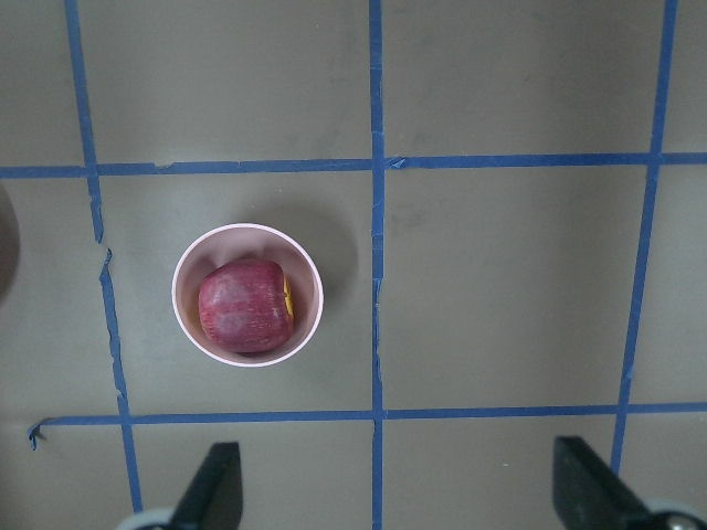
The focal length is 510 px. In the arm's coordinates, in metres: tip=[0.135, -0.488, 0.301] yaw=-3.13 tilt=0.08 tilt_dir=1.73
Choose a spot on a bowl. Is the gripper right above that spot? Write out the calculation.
Bowl: at (227, 243)
Where the gripper would land: (367, 270)
Offset right in the image ~ -0.120 m
Offset up in the image ~ 0.029 m
Image right, in the arm's axes = (cos(yaw), sin(yaw)) = (cos(-3.13), sin(-3.13)) = (-1.000, -0.012)
Image up, in the arm's axes = (-sin(yaw), cos(yaw)) = (0.012, -1.000)
Move = offset right * image right + offset up * image up = -0.120 * (-1.000, -0.012) + 0.029 * (0.012, -1.000) = (0.120, -0.028) m
Target = tip + move = (0.135, -0.488) + (0.120, -0.028) = (0.255, -0.516) m
Length of the move = sqrt(0.120**2 + (-0.028)**2) = 0.123 m
Lined up (within 0.02 m)? 0.123 >= 0.02, so no
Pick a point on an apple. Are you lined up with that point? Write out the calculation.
Apple: at (246, 317)
Where the gripper would land: (367, 270)
Offset right in the image ~ -0.094 m
Offset up in the image ~ -0.020 m
Image right, in the arm's axes = (cos(yaw), sin(yaw)) = (cos(-3.13), sin(-3.13)) = (-1.000, -0.012)
Image up, in the arm's axes = (-sin(yaw), cos(yaw)) = (0.012, -1.000)
Move = offset right * image right + offset up * image up = -0.094 * (-1.000, -0.012) + (-0.020) * (0.012, -1.000) = (0.094, 0.021) m
Target = tip + move = (0.135, -0.488) + (0.094, 0.021) = (0.229, -0.467) m
Length of the move = sqrt(0.094**2 + 0.021**2) = 0.096 m
Lined up (within 0.02 m)? 0.096 >= 0.02, so no
